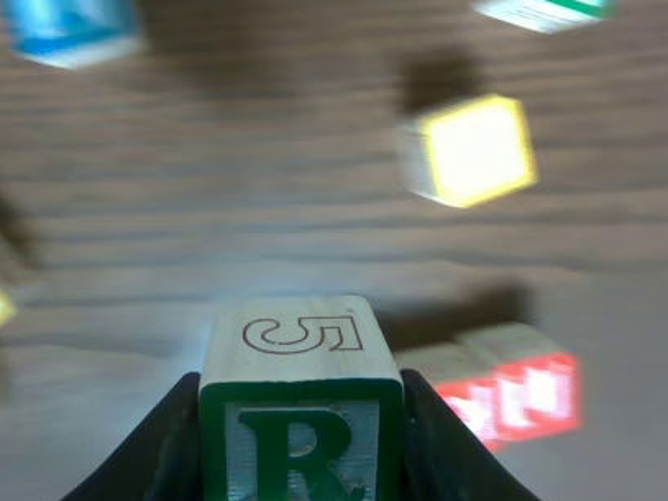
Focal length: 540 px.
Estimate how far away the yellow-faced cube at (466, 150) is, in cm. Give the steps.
Physical size ≈ 3.4 cm
Edge pixels: (454, 104), (480, 202)
Size in pixels = sqrt((480 - 454)^2 + (202 - 104)^2) = 101 px
Distance from the camera = focal length * physical size / size in pixels = 540 * 3.4 / 101 = 18.2 cm
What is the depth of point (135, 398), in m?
0.20
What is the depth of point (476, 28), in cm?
19.9
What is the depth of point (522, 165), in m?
0.18
